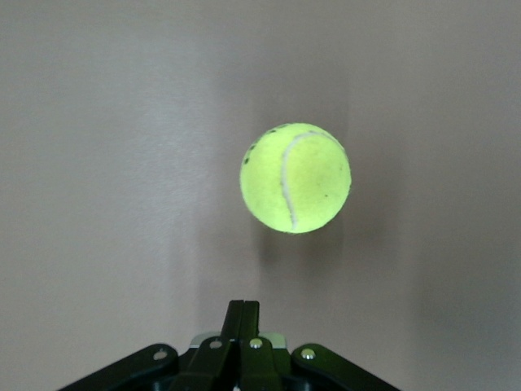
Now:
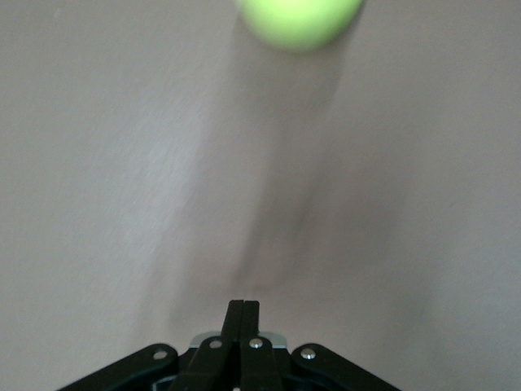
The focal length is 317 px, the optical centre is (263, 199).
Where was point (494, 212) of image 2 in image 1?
out of view
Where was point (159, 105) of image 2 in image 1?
out of view
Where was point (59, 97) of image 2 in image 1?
out of view
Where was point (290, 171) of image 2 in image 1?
out of view
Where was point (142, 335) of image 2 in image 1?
out of view
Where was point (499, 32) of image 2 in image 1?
out of view
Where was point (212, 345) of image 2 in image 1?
on the gripper
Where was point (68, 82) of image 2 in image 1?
out of view
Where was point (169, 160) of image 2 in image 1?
out of view
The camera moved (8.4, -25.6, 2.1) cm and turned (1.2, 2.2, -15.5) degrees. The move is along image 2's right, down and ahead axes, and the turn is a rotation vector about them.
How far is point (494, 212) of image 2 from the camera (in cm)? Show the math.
In image 1: out of view, so can't triangulate
Estimated depth ≈ 19.5 cm
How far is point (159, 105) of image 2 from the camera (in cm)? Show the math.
In image 1: out of view, so can't triangulate
Estimated depth ≈ 17.6 cm
